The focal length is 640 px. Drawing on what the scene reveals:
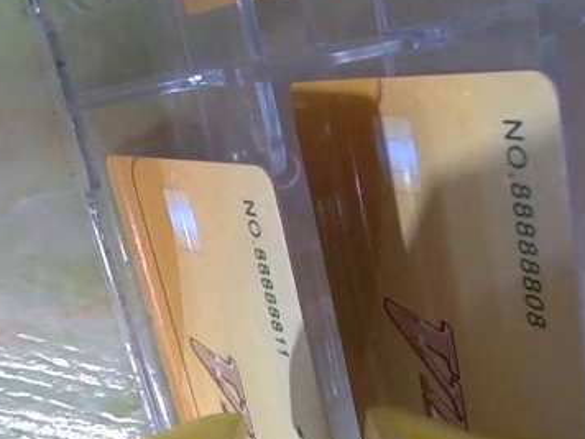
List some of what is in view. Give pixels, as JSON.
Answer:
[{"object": "clear divided tray", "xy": [257, 73]}]

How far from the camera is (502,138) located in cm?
7.0

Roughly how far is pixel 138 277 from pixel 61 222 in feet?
0.063

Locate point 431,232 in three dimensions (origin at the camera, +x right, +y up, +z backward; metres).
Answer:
(0.018, -0.002, -0.084)

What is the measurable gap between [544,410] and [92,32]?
100 millimetres

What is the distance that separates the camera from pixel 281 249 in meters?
0.086

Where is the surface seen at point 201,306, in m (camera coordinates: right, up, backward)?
(-0.016, -0.015, -0.113)

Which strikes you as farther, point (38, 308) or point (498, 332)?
point (38, 308)

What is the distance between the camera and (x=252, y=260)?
0.305ft

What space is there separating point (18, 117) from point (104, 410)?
64 mm

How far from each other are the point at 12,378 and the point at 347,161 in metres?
0.087

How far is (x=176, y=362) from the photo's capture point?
0.134 metres

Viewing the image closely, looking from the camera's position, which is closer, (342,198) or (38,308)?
(342,198)

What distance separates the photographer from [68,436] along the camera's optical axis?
0.457 ft

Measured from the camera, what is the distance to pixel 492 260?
7.7 cm

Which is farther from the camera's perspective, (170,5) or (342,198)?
(170,5)

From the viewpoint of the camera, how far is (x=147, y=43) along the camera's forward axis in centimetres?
12.3

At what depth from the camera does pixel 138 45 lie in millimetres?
123
